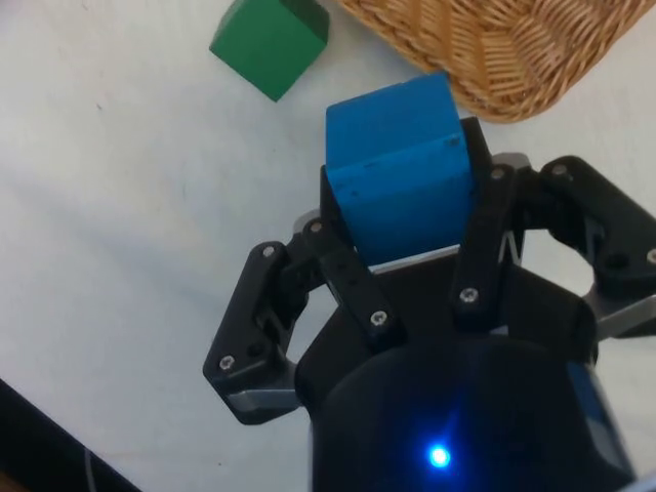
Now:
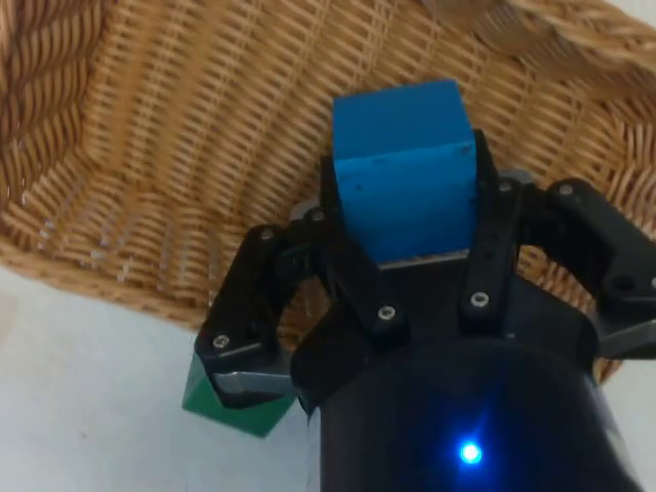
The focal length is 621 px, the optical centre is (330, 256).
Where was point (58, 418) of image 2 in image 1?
[79, 84]
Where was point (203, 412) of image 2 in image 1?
[228, 58]
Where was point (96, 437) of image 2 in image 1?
[111, 113]
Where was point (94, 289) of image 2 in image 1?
out of view
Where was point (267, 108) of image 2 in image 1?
out of view
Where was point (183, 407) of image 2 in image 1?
[211, 49]
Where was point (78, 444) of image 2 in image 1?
[92, 119]
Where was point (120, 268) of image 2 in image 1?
out of view
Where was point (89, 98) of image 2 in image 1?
out of view
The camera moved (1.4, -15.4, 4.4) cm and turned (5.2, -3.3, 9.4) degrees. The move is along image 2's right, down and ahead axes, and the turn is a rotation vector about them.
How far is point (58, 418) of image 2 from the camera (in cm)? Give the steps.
Match in image 1: (79, 84)
Lens distortion: small
With the camera's turn undone = (79, 84) rotated by (-5.2, 3.3, -9.4) degrees = (105, 185)
Shift in y = 185 - 418 = -233 px
Pixels from centre = 185 - 256 = -71 px
Depth = (focal length · move down - pixels from centre · move ahead) / shift = (621 · (-15.4) - (-71) · 4.4) / (-233) = (-9563.4 - (-312.4)) / (-233) = -9251 / (-233) = 39.7 cm
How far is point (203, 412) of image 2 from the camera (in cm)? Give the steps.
Match in image 1: (228, 58)
Lens distortion: small
With the camera's turn undone = (228, 58) rotated by (-5.2, 3.3, -9.4) degrees = (241, 135)
Shift in y = 135 - 412 = -277 px
Pixels from centre = 135 - 256 = -121 px
Depth = (focal length · move down - pixels from centre · move ahead) / shift = (621 · (-15.4) - (-121) · 4.4) / (-277) = (-9563.4 - (-532.4)) / (-277) = -9031 / (-277) = 32.6 cm
